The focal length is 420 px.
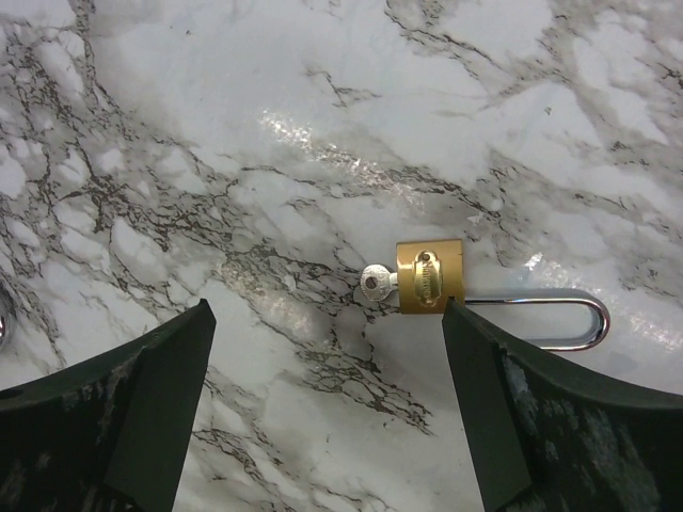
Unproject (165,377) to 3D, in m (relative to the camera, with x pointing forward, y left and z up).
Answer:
(0.109, 0.047, -0.031)

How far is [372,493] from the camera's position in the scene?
19.6 cm

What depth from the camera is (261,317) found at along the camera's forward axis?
7.86 inches

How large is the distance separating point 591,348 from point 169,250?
19.5 centimetres

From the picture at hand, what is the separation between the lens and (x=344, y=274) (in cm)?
18.7

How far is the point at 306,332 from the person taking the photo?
0.195m

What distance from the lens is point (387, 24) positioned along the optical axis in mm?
171

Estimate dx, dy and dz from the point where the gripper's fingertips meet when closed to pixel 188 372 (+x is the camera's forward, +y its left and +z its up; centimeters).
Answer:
(-2.4, 4.1, -1.5)

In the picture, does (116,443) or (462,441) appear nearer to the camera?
(116,443)

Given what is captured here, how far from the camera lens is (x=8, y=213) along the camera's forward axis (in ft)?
0.758

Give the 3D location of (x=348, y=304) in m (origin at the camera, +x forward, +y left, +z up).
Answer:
(0.188, -0.002, -0.021)

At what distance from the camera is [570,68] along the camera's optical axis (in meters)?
0.156

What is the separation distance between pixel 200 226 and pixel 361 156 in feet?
0.280

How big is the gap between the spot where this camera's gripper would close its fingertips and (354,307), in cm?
4.0

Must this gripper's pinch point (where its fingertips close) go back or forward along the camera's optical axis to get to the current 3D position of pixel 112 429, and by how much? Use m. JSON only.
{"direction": "back", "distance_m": 0.065}

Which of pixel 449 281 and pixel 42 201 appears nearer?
pixel 449 281

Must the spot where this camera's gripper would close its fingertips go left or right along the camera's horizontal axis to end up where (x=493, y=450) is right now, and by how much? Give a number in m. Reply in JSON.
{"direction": "right", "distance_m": 0.042}

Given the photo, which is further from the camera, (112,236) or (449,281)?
(112,236)

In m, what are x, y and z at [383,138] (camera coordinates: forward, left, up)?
(0.176, -0.017, 0.051)

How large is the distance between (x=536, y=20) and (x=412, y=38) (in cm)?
4.7

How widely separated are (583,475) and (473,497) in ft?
0.464

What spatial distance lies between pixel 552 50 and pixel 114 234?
21.6 cm

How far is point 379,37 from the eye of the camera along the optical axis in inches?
6.78

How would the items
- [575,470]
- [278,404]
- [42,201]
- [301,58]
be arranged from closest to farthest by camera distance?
[575,470]
[301,58]
[278,404]
[42,201]

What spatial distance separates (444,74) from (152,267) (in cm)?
16.5

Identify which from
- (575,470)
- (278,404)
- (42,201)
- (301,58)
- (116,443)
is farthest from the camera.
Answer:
(42,201)

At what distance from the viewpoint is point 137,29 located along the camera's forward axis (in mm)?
199
